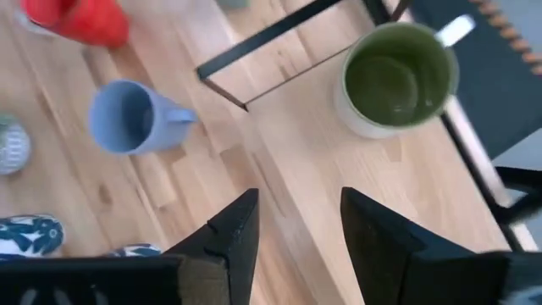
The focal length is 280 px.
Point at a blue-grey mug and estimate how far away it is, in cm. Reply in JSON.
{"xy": [140, 123], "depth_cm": 40.2}
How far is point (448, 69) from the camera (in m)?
0.231
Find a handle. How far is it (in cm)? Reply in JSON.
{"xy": [181, 115], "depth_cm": 32.3}
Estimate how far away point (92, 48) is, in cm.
43.0
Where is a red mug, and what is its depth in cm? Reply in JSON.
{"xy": [89, 21], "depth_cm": 33.8}
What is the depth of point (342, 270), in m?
0.332
